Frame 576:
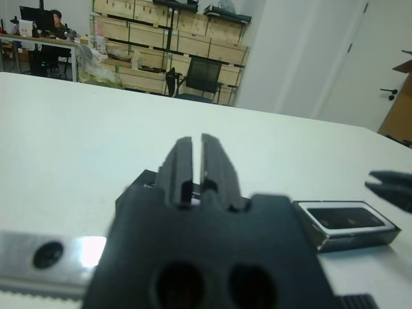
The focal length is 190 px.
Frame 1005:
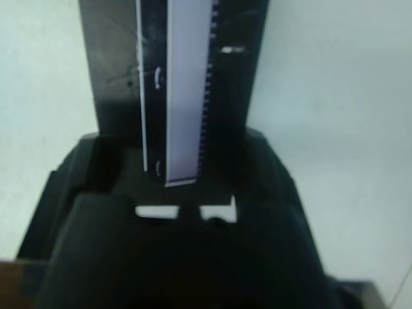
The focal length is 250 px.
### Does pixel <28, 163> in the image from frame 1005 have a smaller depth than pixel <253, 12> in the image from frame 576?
Yes

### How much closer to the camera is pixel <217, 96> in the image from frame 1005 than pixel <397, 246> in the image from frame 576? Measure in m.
0.1 metres

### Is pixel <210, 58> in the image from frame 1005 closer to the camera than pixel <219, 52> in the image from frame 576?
Yes

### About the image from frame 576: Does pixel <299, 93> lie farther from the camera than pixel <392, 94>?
Yes

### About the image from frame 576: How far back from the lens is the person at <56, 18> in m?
2.3 metres

